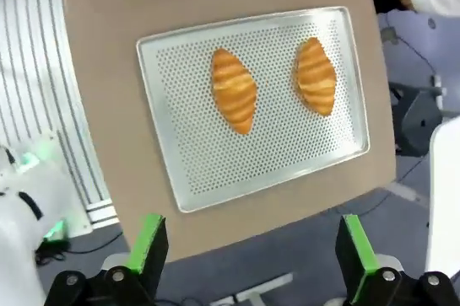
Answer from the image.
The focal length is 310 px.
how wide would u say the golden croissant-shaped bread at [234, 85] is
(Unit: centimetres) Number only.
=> 7.2
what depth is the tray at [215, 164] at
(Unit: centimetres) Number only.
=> 53.6
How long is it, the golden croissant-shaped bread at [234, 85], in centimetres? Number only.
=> 12.3
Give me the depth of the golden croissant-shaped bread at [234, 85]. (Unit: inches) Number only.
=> 18.9
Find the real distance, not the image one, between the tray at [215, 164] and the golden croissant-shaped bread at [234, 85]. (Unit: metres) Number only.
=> 0.147
